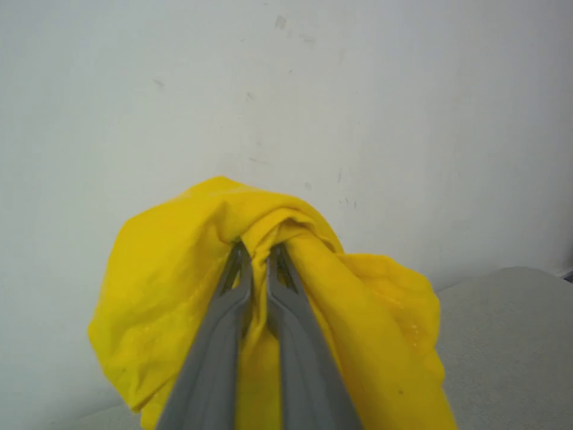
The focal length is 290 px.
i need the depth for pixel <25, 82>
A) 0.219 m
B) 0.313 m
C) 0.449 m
B) 0.313 m
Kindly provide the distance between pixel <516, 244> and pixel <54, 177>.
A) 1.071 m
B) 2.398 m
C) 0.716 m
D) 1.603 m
A) 1.071 m
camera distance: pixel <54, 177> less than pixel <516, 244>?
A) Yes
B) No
A) Yes
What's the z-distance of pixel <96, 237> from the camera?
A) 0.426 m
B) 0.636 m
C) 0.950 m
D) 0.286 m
A) 0.426 m
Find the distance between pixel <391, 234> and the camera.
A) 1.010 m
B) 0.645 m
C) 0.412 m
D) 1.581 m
B) 0.645 m
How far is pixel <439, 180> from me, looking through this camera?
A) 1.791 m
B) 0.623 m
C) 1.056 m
B) 0.623 m
